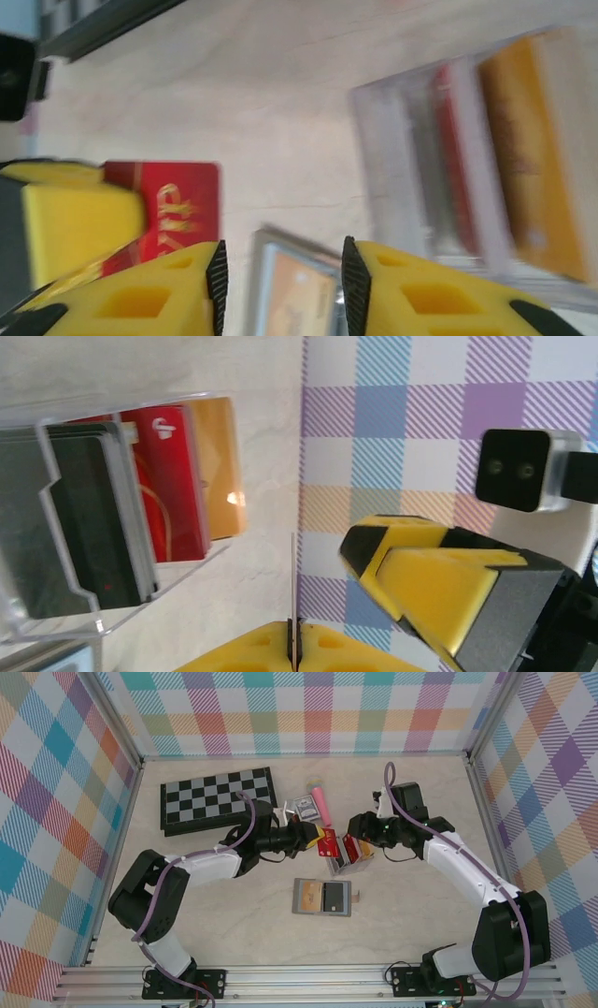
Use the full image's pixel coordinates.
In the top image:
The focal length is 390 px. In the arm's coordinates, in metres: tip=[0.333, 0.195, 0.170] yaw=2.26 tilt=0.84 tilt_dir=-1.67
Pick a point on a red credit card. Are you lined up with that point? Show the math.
Red credit card: pixel (170, 201)
Going straight down, the gripper lands at: (428, 209)
Error right in the picture ~ -0.060 m
Error up in the picture ~ 0.009 m
Picture right, in the arm's axes = (cos(yaw), sin(yaw)) = (cos(2.26), sin(2.26)) = (-0.636, 0.772)
Picture up, in the arm's axes = (-sin(yaw), cos(yaw)) = (-0.772, -0.636)
Move = error right * picture right + error up * picture up = -0.060 * (-0.636, 0.772) + 0.009 * (-0.772, -0.636) = (0.031, -0.052) m
Goal = tip + move = (0.333, 0.195) + (0.031, -0.052) = (0.364, 0.143) m
Distance to move = sqrt(0.031**2 + (-0.052)**2) = 0.061 m
Lined up (within 0.02 m)? 0.061 >= 0.02, so no
